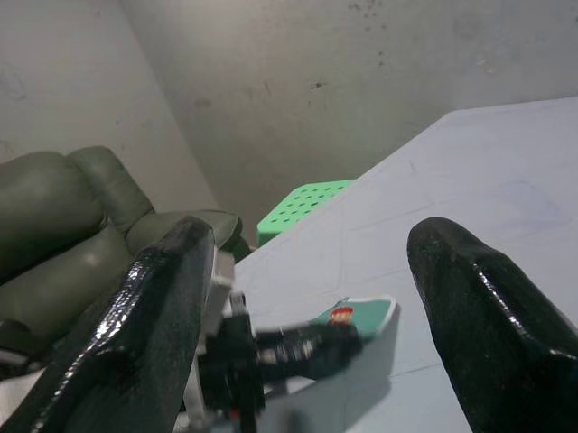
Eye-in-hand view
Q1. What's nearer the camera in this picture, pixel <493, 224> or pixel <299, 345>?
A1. pixel <299, 345>

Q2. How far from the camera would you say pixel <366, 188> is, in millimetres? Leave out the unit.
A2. 552

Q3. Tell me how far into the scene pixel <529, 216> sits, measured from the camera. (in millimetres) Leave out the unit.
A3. 356

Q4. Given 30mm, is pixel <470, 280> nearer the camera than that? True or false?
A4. False

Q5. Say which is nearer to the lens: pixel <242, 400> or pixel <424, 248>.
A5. pixel <424, 248>

